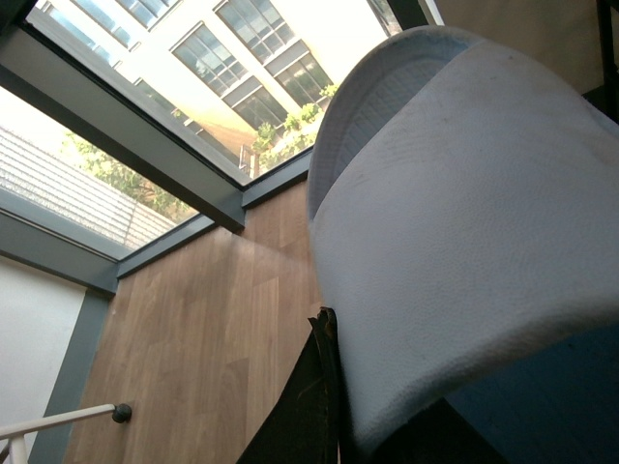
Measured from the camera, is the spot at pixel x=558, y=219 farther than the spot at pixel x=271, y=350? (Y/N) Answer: N
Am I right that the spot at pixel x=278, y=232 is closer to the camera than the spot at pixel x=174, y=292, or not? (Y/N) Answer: Y
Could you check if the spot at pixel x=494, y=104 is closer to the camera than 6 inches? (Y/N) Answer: Y
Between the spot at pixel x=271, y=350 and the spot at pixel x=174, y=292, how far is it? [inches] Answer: 24.8 inches
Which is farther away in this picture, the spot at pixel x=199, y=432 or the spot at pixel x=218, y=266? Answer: The spot at pixel x=218, y=266
